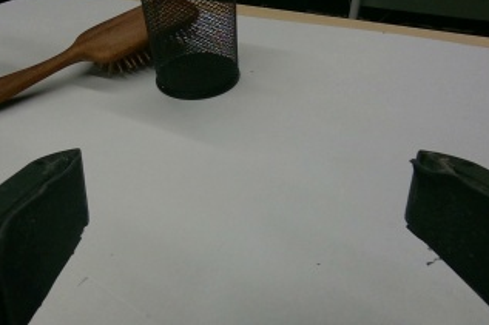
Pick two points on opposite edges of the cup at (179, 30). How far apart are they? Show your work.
True size ~ 7.2 cm
Opposite edges: (148, 30), (235, 30)
Size in pixels = 235 - 148 = 87 px
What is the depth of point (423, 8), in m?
1.393
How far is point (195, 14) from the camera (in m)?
0.257
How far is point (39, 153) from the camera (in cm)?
26.1
